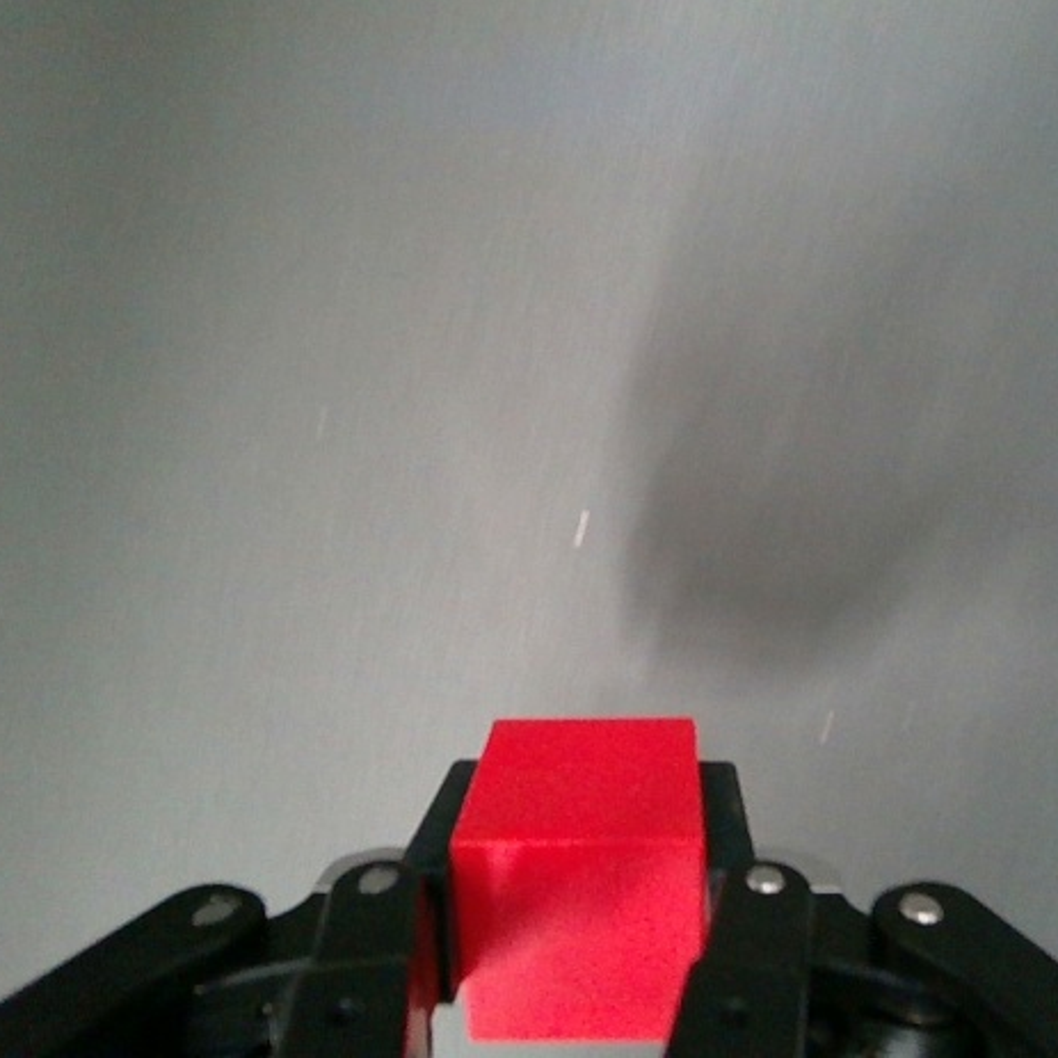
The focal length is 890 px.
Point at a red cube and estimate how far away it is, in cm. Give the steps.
Pixel: (576, 853)
Opposite edges: (453, 880), (704, 880)
Size in pixels = 704 − 453 = 251 px
True size ≈ 3.5 cm
Depth = focal length × true size / size in pixels = 890 × 3.5 / 251 = 12.4 cm
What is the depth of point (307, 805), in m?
0.228
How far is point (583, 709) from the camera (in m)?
0.207
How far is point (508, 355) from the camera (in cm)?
18.9
